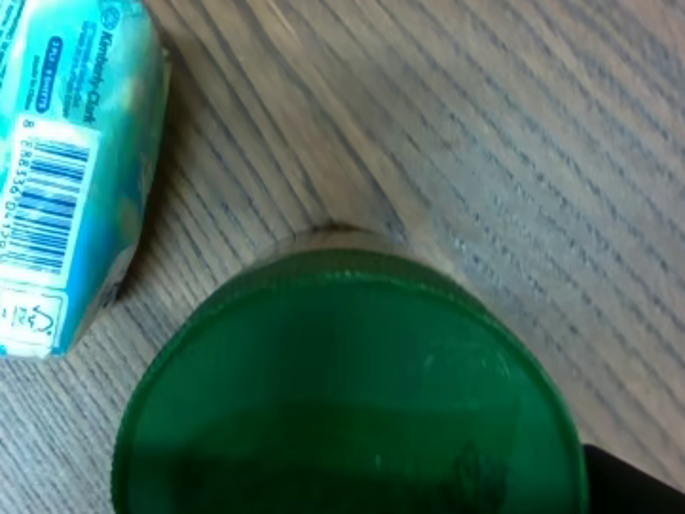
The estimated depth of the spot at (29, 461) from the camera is 17 cm.
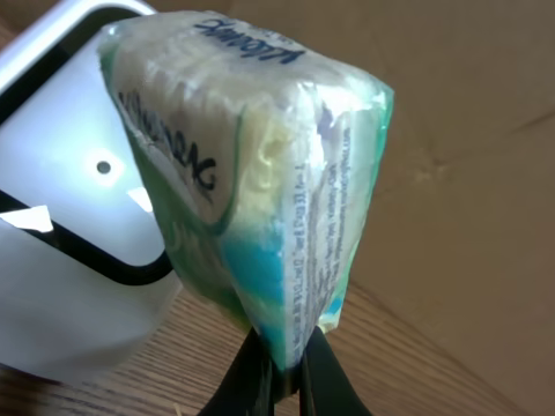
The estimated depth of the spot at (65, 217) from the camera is 12 cm.
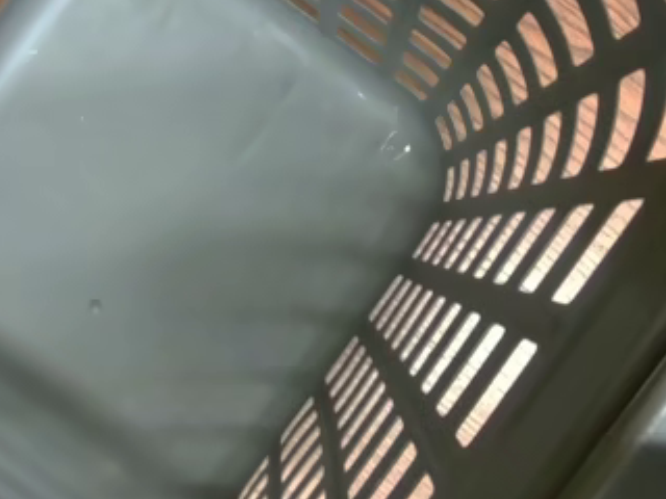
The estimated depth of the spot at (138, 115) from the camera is 35 cm.
